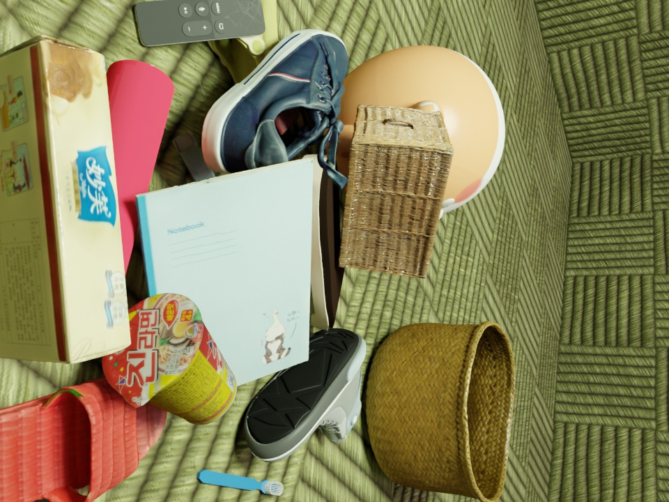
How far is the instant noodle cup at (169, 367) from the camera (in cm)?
60.2
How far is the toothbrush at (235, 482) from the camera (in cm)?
78.3
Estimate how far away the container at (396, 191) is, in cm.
80.0
